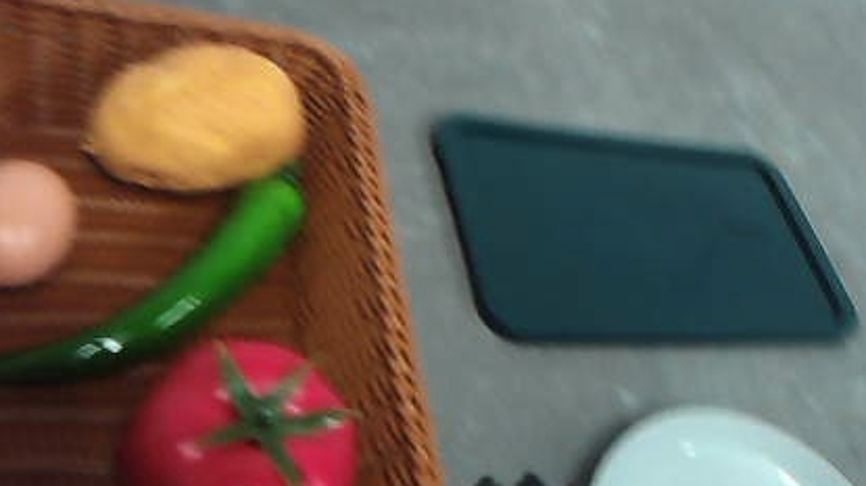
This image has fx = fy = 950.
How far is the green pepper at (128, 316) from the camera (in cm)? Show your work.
Real span ≈ 14.0 cm
Edges: (23, 382), (306, 206)
Apparent span = √((306 - 23)² + (382 - 206)²) = 333 px
Distance from the camera = focal length · real span / apparent span = 950 · 14.0 / 333 = 39.9 cm
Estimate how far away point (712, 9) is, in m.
0.816
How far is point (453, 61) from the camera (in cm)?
61.9
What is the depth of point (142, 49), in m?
0.446
